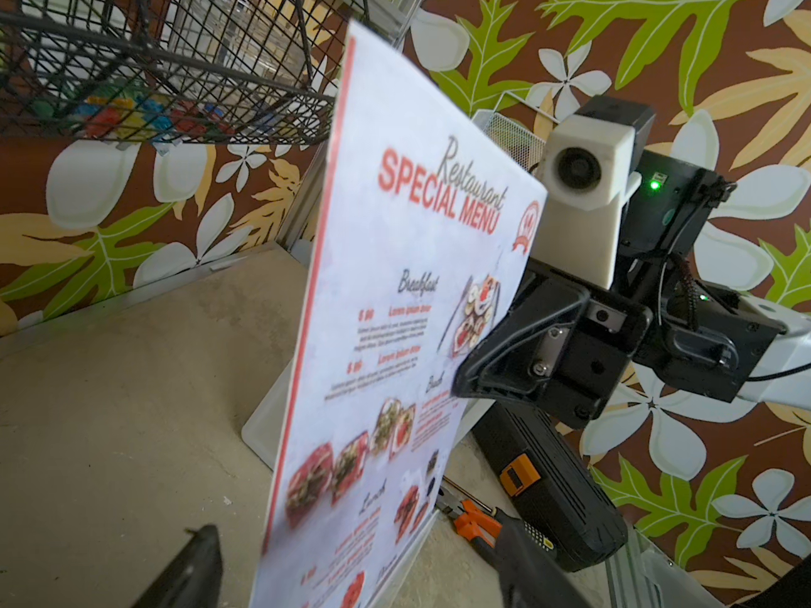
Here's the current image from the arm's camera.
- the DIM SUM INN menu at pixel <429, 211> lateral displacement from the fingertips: right 0.6 inches
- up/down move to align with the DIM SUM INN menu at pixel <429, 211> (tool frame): up 2.4 inches
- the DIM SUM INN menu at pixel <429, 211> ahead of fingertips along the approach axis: 1.7 inches
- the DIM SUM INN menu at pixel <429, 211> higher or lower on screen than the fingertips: higher
